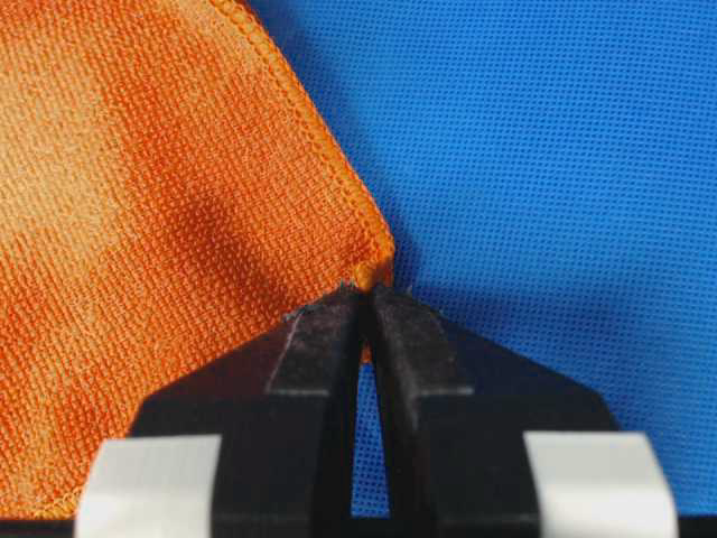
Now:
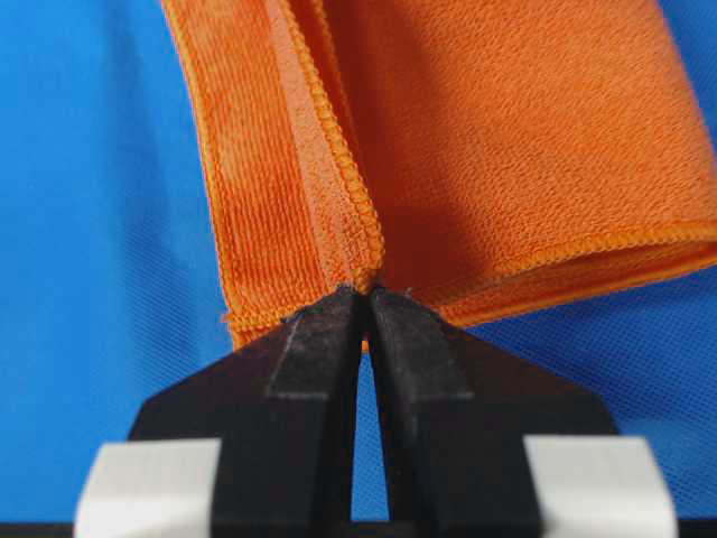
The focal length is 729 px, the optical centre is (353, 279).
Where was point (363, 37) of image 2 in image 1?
out of view
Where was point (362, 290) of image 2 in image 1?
moved
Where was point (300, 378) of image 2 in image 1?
on the gripper
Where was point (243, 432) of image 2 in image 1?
on the gripper
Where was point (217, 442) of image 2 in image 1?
on the gripper
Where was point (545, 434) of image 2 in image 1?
on the gripper
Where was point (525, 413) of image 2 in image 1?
on the gripper
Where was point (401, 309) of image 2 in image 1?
on the gripper
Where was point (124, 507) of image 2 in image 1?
on the gripper
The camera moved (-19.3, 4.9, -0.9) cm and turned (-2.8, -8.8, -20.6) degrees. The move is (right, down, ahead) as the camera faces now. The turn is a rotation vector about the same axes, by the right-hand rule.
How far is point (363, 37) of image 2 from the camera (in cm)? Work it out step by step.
Match in image 1: out of view, so can't triangulate
Depth ≈ 19.8 cm
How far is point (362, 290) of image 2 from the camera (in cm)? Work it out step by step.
Match in image 1: it moved, so can't triangulate
Depth ≈ 15.2 cm
